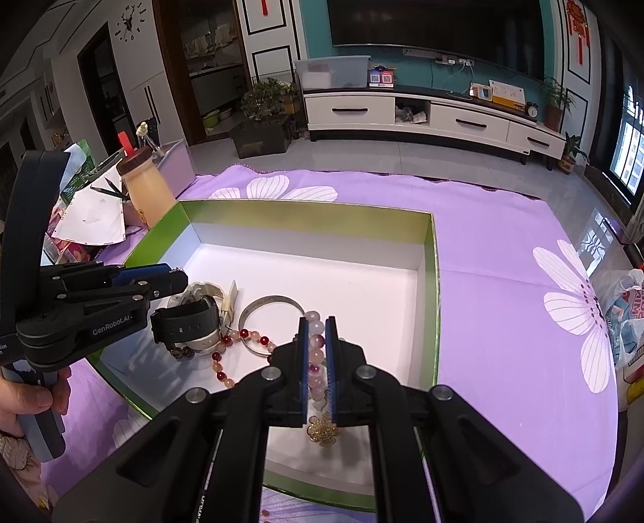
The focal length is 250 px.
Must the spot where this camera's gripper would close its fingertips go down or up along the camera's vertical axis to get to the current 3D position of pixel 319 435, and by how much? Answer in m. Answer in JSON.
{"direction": "down", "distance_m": 0.081}

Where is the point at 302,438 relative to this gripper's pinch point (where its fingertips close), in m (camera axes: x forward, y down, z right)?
(0.018, 0.092, -0.013)

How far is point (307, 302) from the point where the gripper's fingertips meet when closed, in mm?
102

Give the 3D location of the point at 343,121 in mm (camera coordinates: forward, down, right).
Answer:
(1498, -965, 174)

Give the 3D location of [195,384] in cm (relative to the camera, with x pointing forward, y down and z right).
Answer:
(18.1, 10.9, -11.0)

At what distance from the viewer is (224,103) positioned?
2.736m

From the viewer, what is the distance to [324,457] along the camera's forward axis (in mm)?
135

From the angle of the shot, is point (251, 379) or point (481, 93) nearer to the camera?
point (251, 379)

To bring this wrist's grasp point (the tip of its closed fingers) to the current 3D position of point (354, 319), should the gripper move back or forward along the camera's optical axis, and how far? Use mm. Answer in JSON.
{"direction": "forward", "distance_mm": 83}

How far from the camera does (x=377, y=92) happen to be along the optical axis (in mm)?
1278

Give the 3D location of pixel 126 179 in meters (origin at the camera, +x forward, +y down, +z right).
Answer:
(0.271, -0.122, -0.284)

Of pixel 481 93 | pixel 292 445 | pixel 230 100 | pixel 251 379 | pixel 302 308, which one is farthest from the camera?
pixel 230 100

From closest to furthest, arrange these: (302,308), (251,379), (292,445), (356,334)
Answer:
1. (251,379)
2. (292,445)
3. (356,334)
4. (302,308)

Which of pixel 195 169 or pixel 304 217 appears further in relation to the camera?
pixel 195 169

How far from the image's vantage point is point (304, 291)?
238mm

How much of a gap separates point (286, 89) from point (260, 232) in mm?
1753

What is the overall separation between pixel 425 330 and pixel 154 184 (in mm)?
389

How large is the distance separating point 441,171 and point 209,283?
4.694 feet

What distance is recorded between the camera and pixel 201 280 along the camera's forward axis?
0.869 feet

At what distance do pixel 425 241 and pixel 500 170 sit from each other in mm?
1643

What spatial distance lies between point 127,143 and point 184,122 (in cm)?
243.2

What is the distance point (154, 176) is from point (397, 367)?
39.7 centimetres

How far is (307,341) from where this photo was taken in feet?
0.331

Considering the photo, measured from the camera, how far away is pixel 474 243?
257 millimetres

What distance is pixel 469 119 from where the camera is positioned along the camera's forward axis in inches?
48.32

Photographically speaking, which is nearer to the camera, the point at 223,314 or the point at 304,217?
the point at 223,314

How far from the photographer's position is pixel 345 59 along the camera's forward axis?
116.3cm
